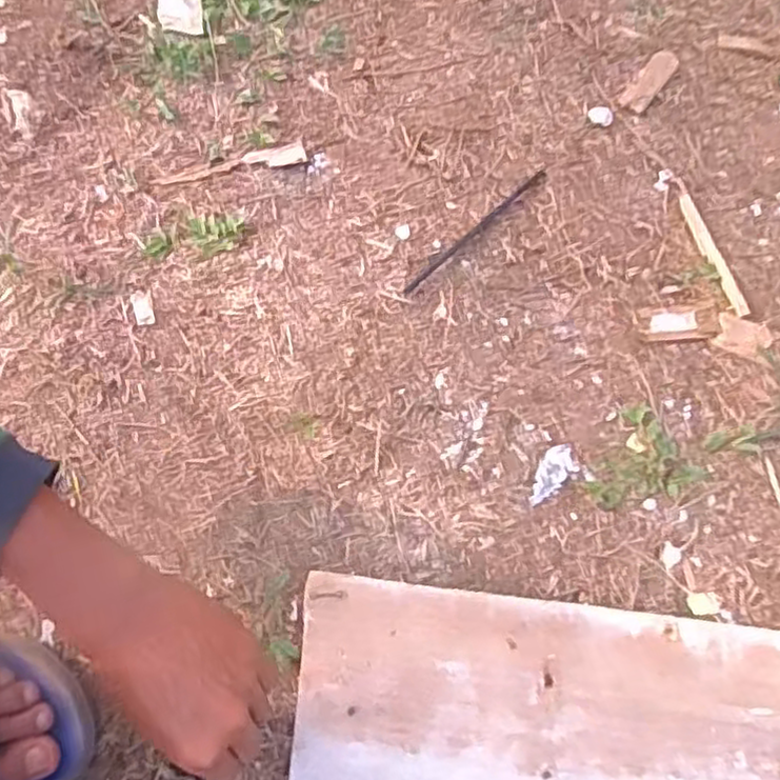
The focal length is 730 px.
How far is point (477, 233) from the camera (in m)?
0.647
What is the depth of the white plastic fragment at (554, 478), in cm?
57.8
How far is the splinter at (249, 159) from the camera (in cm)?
68.6
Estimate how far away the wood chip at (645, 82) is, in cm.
70.1
